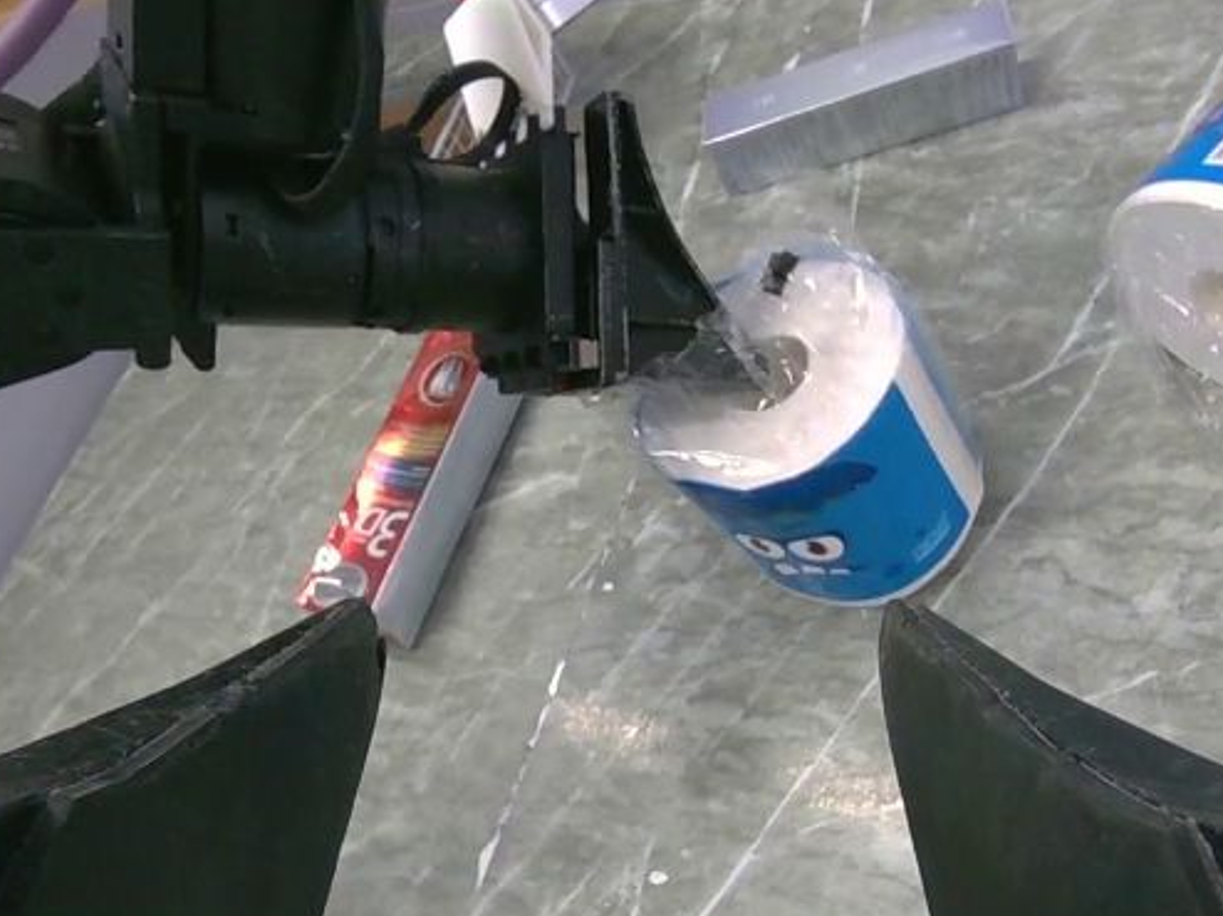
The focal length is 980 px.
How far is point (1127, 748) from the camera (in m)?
0.087
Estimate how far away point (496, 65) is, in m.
0.325
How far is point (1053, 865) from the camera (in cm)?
8.2
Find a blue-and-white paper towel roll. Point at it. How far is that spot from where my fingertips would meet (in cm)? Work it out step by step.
Where the fingertips would meet: pixel (624, 626), depth: about 14.9 cm
Blue-and-white paper towel roll: pixel (842, 483), depth: about 34.4 cm
Ahead = object depth - fingertip depth = 34.4 - 14.9 = 19.5 cm
Right of the fingertips: about 7.0 cm
Down from the fingertips: about -2.6 cm
Total distance = sqrt(ahead^2 + right^2 + down^2) = sqrt(19.5^2 + 7.0^2 + (-2.6)^2) = 20.9 cm
